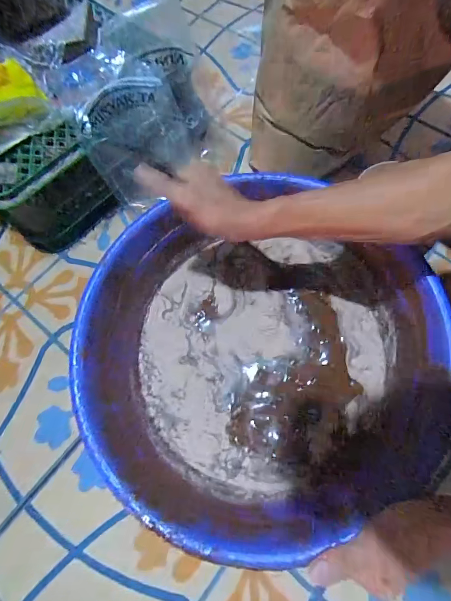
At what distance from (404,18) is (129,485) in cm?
57.1

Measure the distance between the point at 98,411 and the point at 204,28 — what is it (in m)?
0.88

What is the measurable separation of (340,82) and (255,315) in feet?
1.11

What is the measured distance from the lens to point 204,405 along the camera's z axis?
1.536 ft

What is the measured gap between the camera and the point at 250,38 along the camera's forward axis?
0.75 metres

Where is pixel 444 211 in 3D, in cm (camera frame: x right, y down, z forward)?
(20.1, -8.2, 28.7)

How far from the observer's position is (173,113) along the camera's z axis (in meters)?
0.51

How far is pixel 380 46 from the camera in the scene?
0.36 m

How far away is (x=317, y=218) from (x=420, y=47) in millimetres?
260

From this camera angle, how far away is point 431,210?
0.29 metres

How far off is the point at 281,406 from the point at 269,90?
476mm

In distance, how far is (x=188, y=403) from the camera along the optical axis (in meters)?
0.47

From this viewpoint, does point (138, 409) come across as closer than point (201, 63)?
Yes

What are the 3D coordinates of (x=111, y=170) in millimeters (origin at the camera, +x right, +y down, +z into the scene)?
(-182, -216, 549)

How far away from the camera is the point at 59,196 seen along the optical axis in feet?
1.84

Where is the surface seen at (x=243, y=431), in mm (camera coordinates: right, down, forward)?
(28, 166, 454)

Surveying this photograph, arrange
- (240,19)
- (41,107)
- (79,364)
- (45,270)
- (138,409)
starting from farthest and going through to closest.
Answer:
(240,19) → (45,270) → (41,107) → (138,409) → (79,364)

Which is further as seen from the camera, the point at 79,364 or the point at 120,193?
the point at 120,193

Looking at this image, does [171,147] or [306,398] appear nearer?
[306,398]

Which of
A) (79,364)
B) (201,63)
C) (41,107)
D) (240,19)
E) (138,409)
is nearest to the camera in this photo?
(79,364)

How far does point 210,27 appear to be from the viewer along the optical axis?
78.0cm

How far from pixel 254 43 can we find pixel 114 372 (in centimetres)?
79.1

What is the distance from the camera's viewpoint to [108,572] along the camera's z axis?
46.7 centimetres
